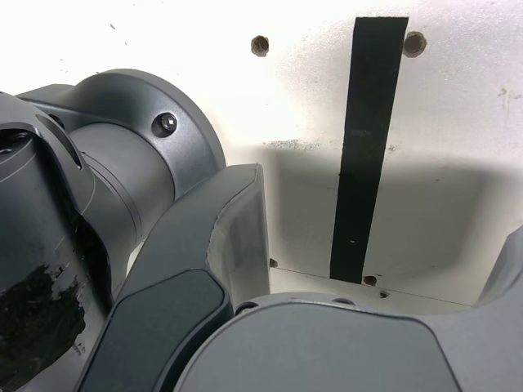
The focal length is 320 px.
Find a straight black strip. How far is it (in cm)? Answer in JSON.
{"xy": [378, 37], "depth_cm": 12.9}
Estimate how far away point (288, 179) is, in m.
0.177
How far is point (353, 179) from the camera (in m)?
0.166
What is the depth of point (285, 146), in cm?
16.7
